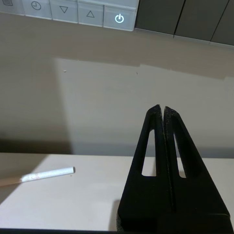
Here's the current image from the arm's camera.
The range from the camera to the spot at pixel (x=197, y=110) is 10 inches.
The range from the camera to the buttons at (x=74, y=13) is 6 inches.
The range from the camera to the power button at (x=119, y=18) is 6 inches.
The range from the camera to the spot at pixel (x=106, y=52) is 7 inches.
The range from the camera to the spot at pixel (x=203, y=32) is 6 inches.
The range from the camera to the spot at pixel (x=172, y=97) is 9 inches.
